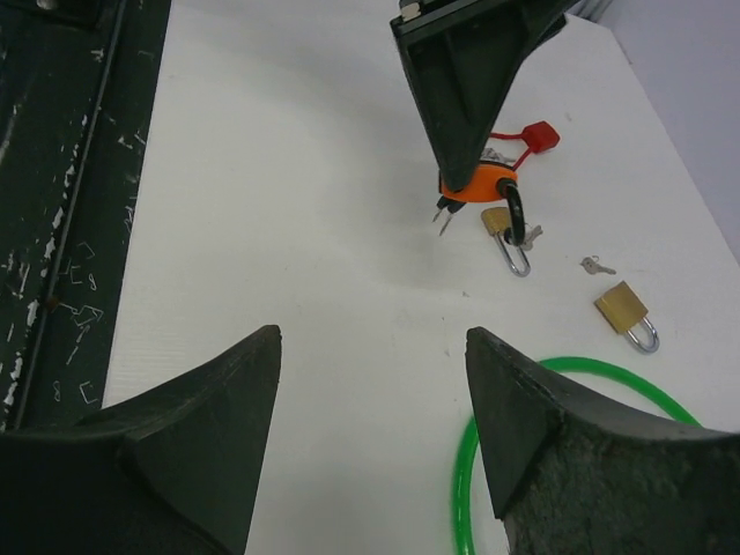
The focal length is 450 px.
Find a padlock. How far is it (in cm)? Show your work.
Pixel: (620, 305)
Edges: (608, 290), (655, 351)
Size in the image = √((655 − 608)² + (351 − 290)²) = 77 px
Real size ≈ 7.4 cm
Depth = focal length × real size / size in the image = 450 × 7.4 / 77 = 43.2 cm
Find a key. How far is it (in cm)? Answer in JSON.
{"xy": [592, 266], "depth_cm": 47.3}
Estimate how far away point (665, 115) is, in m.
0.690
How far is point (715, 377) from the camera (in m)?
0.460
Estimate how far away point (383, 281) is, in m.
0.372
